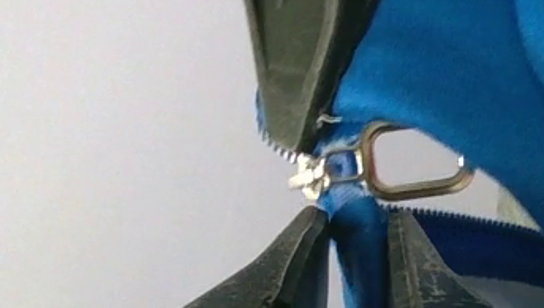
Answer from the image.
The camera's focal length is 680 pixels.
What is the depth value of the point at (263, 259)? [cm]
11.3 cm.
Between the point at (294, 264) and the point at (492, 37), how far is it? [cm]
6.3 cm.
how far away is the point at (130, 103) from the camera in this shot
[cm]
72.2 cm.
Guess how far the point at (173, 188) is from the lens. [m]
0.711 m.
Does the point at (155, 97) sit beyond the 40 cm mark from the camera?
Yes.
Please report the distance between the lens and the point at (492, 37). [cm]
13.4 cm.
